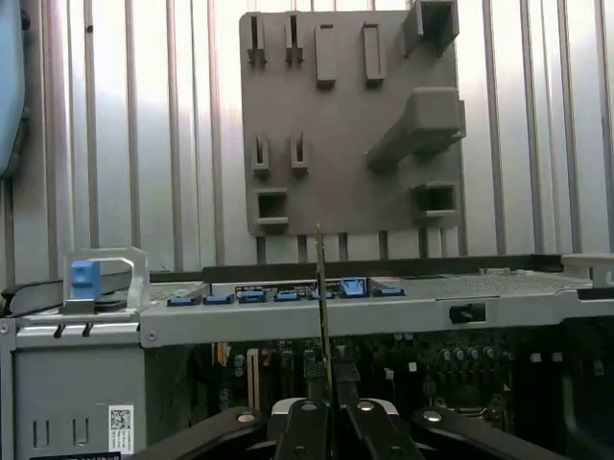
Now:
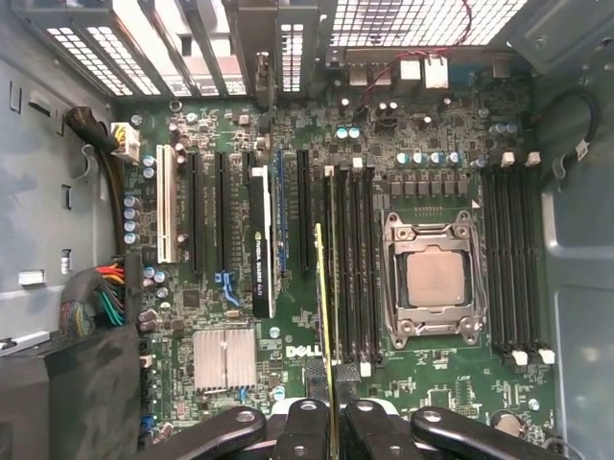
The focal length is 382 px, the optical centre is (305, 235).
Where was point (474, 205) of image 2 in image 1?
[505, 388]
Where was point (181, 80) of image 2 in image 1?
hidden
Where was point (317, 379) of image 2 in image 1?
on the gripper
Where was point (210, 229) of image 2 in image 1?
hidden
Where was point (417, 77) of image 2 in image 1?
hidden
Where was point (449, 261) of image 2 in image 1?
hidden
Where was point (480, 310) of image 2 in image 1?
out of view
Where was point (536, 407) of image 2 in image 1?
out of view
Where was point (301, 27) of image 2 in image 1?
hidden
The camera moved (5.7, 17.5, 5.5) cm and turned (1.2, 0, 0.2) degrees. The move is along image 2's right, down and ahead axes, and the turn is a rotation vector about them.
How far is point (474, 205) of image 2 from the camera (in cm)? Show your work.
Match in image 1: (505, 388)
Lens distortion: small
Without the rotation = (505, 388) rotated by (-1.2, 0, -0.2) degrees = (507, 397)
Disparity in y = 397 - 205 = 192 px
Pixels from centre = 397 - 235 = 162 px
Depth = (focal length * move down - pixels from centre * move ahead) / disparity = (382 * 17.5 - 162 * 5.5) / 192 = (6685 - 891) / 192 = 5794 / 192 = 30.2 cm
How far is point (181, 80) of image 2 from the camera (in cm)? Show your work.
Match in image 1: hidden, so can't triangulate
Depth: about 26.2 cm
